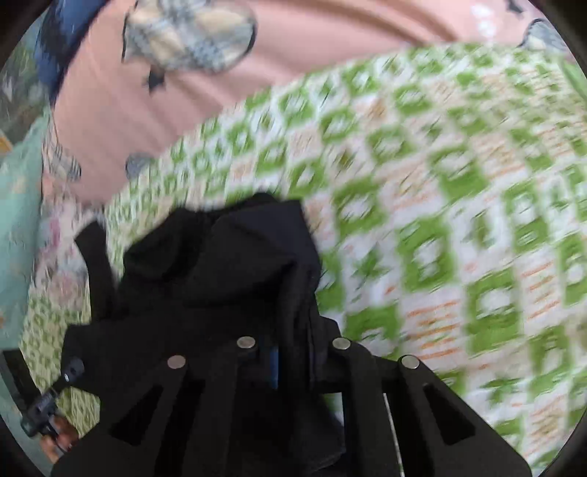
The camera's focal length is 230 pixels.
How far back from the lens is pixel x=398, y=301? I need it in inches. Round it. Around 5 inches
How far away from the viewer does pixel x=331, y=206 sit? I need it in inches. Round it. Around 7 inches
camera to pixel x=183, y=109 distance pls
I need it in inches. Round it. Around 11 inches
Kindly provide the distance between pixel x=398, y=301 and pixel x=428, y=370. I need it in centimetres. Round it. Around 7 centimetres
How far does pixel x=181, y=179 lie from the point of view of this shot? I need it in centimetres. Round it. Around 32 centimetres
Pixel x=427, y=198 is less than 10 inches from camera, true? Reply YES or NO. YES
